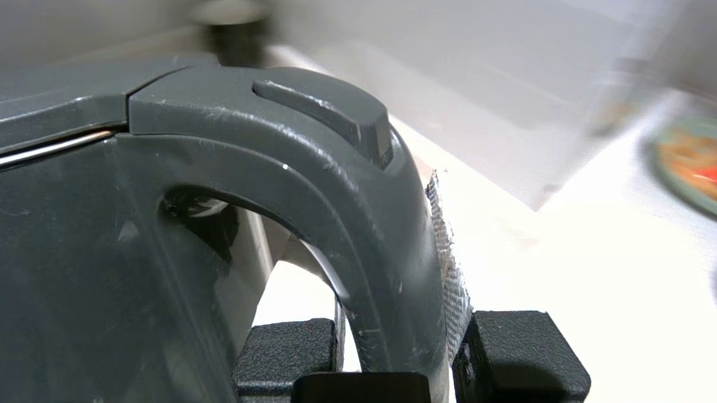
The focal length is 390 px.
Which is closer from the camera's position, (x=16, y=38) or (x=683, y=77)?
(x=683, y=77)

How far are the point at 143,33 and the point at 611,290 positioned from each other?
0.692 metres

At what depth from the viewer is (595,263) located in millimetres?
423

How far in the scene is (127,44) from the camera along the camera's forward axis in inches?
22.65

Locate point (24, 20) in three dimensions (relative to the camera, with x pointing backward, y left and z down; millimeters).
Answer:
(-509, 441, -240)

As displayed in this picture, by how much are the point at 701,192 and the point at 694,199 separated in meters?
0.011

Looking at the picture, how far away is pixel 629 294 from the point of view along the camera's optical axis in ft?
1.308

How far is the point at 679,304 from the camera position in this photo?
394 millimetres

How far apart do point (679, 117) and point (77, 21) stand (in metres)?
0.779

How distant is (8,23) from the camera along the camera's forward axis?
19.87 inches

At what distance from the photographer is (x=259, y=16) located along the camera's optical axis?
1.827 ft

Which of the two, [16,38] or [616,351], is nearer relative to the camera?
[616,351]

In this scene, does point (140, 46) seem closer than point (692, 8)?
No

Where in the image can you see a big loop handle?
[352, 185]

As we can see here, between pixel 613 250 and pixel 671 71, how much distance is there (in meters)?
0.220

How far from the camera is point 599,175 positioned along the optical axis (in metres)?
0.517

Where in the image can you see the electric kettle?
(87, 227)

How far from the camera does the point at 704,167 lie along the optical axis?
0.444 metres

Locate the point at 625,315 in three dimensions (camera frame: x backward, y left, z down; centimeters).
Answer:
(-38.3, -26.3, 11.2)
